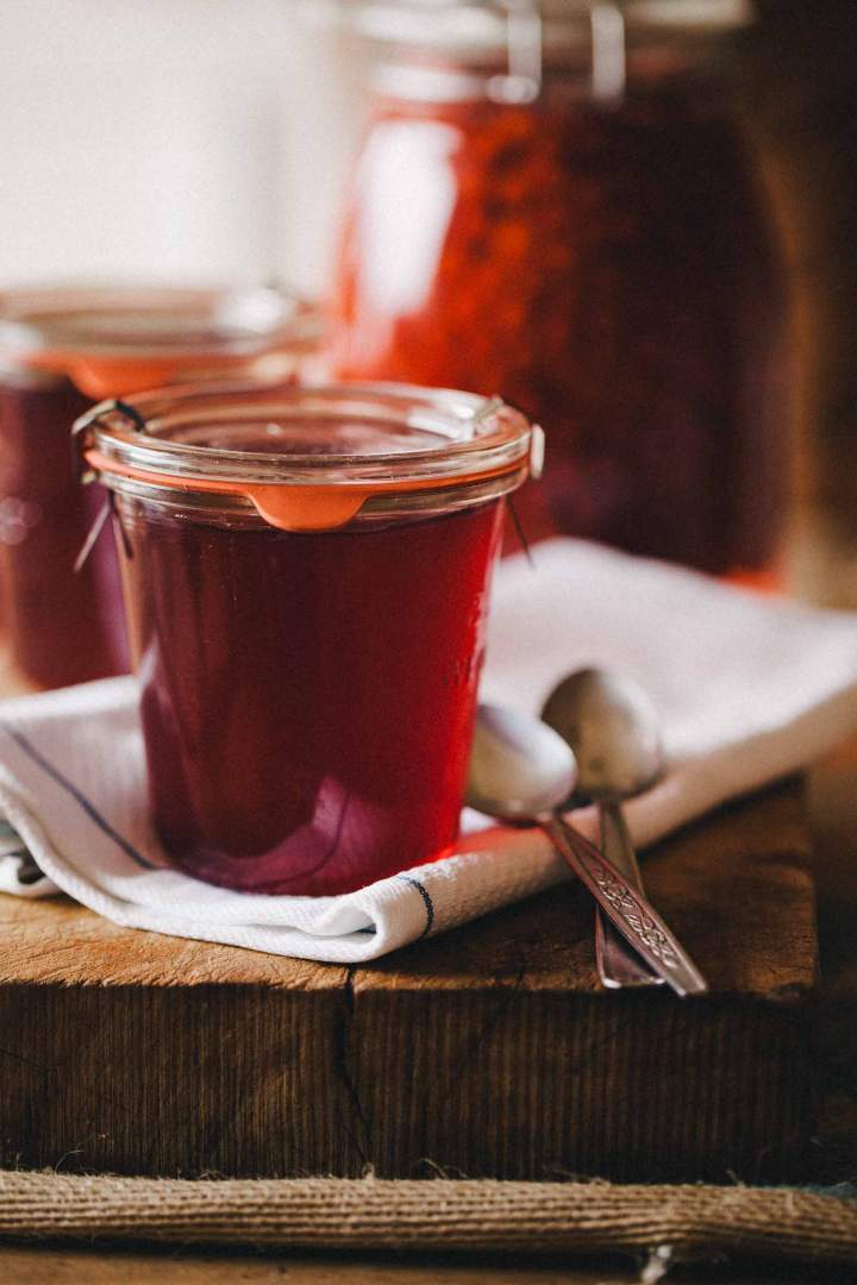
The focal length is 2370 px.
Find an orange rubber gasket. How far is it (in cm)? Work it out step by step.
Position in the image: (295, 497)
Edge pixels: (87, 463), (519, 467)
Span in the image = sqrt((519 - 87)^2 + (467 - 463)^2) = 432 px
Actual span ≈ 8.2 cm
Distance = focal length * actual span / span in the image = 2370 * 8.2 / 432 = 45.0 cm
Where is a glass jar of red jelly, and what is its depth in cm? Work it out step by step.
Position in the image: (308, 615)
Edge pixels: (301, 894), (308, 388)
Span in the image = sqrt((308 - 301)^2 + (894 - 388)^2) = 506 px
Actual span ≈ 10.1 cm
Distance = focal length * actual span / span in the image = 2370 * 10.1 / 506 = 47.3 cm
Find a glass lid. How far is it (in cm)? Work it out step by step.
Position in the image: (310, 446)
Edge pixels: (79, 443), (540, 443)
Span in the image = 540 - 79 = 461 px
Actual span ≈ 9.5 cm
Distance = focal length * actual span / span in the image = 2370 * 9.5 / 461 = 48.8 cm
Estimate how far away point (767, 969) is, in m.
0.458
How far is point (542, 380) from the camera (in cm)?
66.1
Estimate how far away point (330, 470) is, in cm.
45.3
